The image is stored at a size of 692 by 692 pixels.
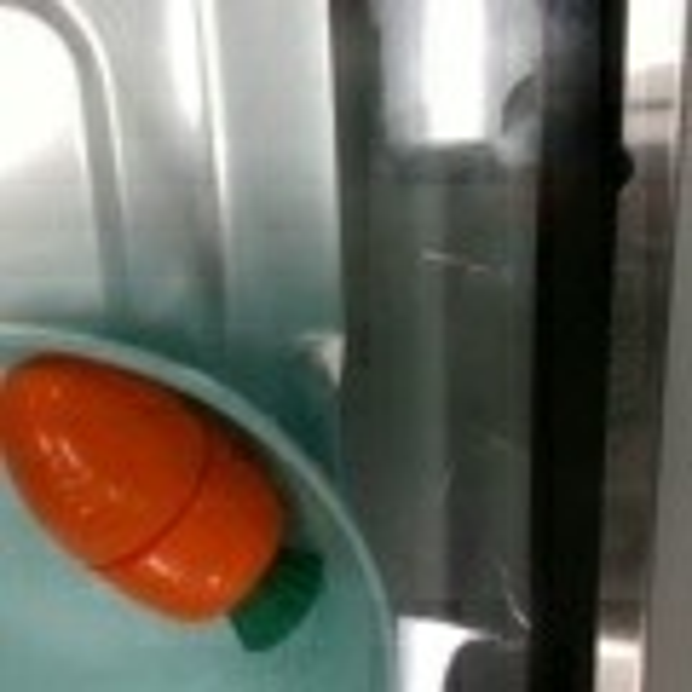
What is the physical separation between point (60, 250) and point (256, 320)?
0.041 m

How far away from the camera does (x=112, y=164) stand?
174mm

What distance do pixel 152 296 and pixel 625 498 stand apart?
120 mm

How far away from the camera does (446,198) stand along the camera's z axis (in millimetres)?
200

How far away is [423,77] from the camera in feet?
0.638

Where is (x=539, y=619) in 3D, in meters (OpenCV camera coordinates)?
(0.042, 0.063, 0.224)

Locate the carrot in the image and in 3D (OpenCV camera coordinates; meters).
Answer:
[135,493], at (-0.041, 0.021, 0.152)

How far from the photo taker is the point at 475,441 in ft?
0.699

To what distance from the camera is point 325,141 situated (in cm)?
17.6

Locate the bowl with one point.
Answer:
(337,579)

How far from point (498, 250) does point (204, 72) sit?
7.5 centimetres

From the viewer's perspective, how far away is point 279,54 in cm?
17.2

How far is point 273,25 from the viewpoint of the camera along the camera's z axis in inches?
6.71

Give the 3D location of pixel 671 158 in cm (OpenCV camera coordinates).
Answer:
(6.4, -4.6, 19.1)

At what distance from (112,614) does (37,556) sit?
0.021 m

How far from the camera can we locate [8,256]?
0.176m
